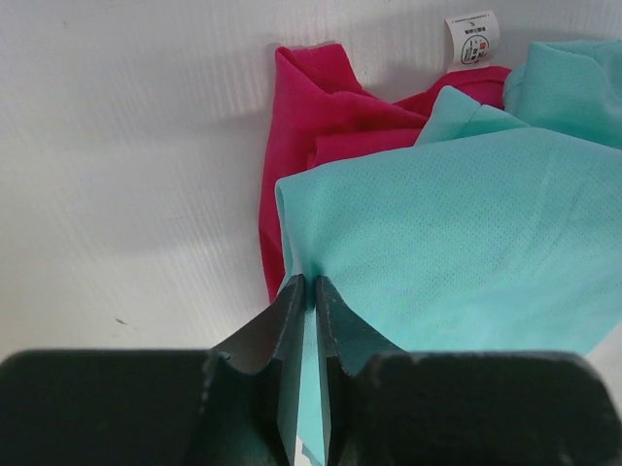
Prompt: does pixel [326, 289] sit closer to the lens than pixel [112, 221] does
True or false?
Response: true

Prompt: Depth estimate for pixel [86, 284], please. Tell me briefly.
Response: From the viewpoint of this photo, pixel [86, 284] is 23.6 cm away.

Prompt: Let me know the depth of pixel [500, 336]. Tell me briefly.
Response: The estimated depth of pixel [500, 336] from the camera is 18.4 cm.

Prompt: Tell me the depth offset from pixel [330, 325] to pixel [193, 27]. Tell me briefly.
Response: Behind pixel [330, 325], at a greater camera distance, sits pixel [193, 27], by 8.7 cm.

